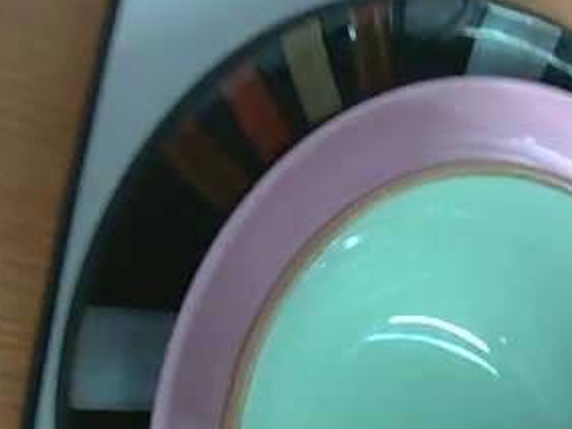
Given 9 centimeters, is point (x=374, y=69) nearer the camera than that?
No
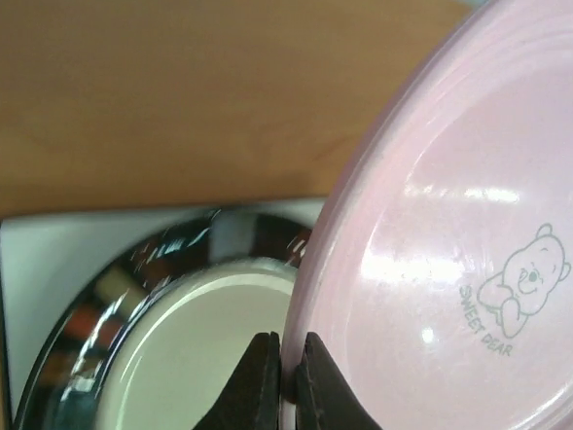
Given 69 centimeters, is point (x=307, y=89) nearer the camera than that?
Yes
